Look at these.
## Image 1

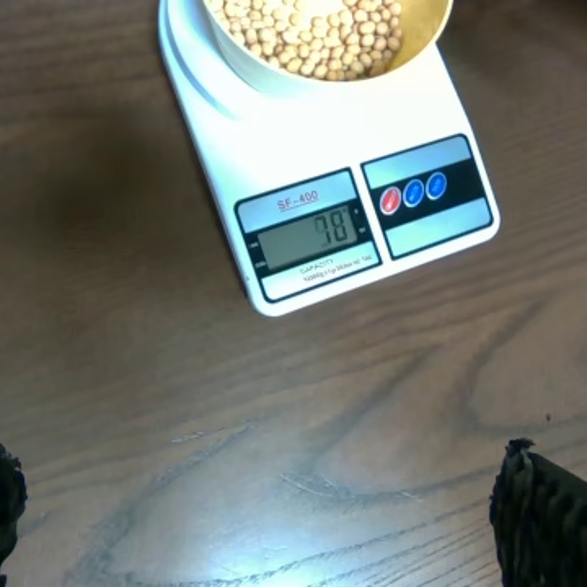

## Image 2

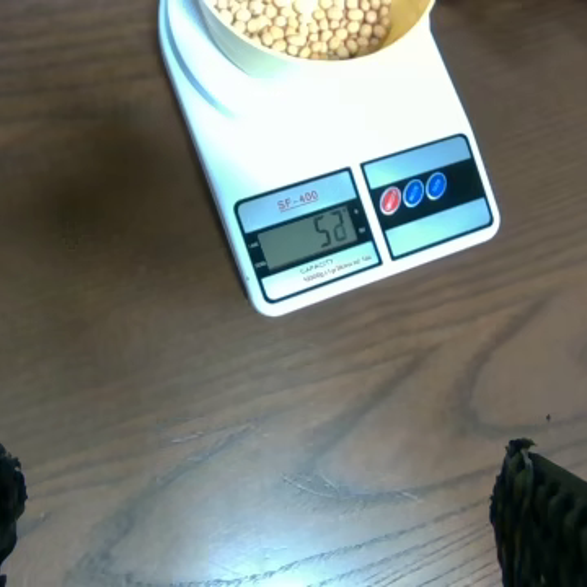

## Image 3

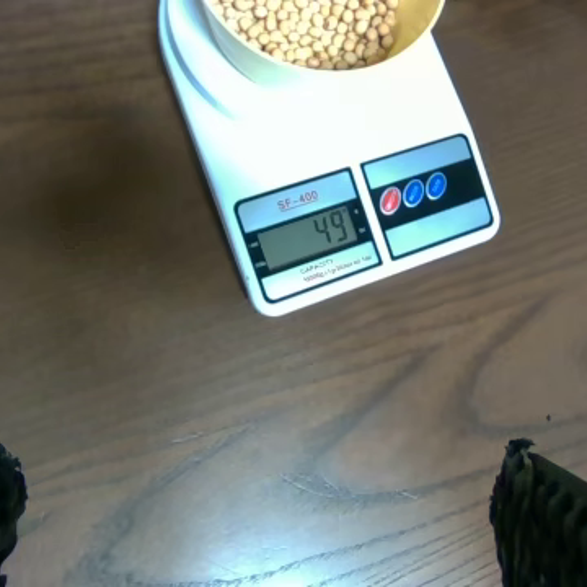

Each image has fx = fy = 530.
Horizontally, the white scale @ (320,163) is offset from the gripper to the right.
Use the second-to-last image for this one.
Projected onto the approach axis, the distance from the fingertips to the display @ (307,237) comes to 19.1cm.
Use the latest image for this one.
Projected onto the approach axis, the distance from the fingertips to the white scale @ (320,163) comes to 21.1cm.
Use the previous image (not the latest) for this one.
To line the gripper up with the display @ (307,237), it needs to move 2.2cm right.
